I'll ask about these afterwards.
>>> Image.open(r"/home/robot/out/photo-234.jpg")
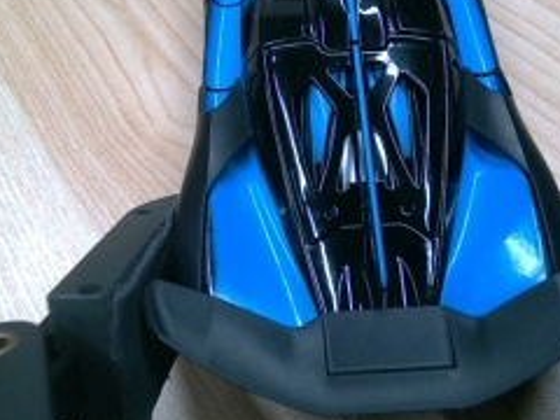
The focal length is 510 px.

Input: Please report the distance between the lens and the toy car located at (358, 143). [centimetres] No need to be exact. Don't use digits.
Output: Seven centimetres
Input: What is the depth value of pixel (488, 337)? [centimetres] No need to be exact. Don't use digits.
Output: Six centimetres
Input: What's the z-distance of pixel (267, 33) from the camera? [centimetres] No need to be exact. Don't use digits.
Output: Eight centimetres
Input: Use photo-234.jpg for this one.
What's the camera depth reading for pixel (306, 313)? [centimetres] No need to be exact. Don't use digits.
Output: Seven centimetres
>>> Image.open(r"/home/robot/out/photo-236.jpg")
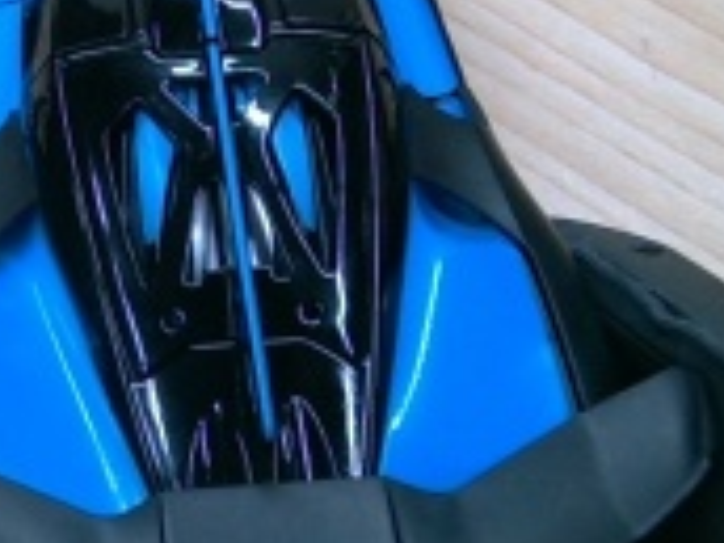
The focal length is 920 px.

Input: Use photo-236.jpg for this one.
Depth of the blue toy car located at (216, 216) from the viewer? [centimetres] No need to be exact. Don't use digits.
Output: Eight centimetres
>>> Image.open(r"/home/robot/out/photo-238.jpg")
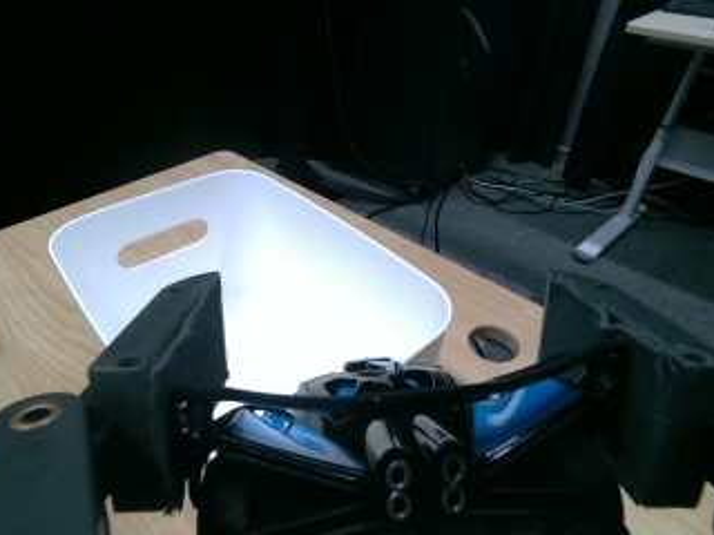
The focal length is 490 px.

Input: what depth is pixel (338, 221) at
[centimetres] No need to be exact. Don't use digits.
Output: Thirty-eight centimetres
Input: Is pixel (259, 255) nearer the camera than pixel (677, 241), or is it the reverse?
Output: Pixel (259, 255)
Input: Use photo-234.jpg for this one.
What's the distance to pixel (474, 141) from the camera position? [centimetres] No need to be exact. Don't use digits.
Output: Eight centimetres
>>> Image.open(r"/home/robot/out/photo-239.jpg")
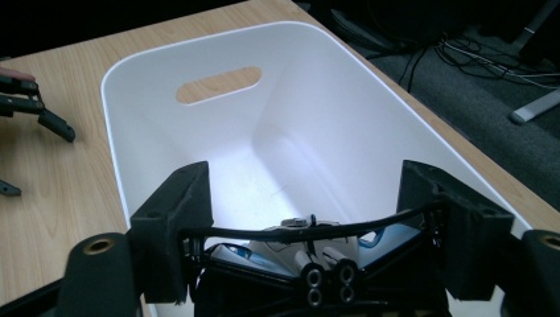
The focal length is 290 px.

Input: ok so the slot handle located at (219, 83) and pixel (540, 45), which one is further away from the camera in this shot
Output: Pixel (540, 45)
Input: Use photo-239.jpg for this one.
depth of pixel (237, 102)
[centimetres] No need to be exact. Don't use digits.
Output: Twenty-nine centimetres
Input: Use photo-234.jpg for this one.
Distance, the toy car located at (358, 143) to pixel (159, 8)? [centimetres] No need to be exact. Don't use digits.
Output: Eleven centimetres
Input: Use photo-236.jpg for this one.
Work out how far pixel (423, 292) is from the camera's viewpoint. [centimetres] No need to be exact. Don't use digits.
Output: Eight centimetres
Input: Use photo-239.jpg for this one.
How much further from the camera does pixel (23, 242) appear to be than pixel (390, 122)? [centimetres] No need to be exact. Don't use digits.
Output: Six centimetres
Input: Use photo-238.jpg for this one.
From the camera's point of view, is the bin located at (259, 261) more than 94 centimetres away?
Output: No
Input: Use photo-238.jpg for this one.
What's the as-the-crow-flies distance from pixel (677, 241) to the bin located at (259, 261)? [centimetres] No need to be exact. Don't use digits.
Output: One hundred ninety-one centimetres
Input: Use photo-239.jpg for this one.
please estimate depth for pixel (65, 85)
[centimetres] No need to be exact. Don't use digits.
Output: Forty centimetres
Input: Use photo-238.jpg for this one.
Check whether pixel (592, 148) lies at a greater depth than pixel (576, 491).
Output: Yes
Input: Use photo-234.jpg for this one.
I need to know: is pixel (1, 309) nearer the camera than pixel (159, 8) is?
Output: Yes
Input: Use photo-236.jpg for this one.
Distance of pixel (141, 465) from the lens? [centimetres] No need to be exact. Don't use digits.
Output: Seven centimetres
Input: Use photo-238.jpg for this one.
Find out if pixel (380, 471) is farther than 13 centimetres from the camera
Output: No
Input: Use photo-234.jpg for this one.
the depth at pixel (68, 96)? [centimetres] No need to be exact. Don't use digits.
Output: Fourteen centimetres
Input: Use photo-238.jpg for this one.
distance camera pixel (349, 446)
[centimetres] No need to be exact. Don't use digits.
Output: Seven centimetres
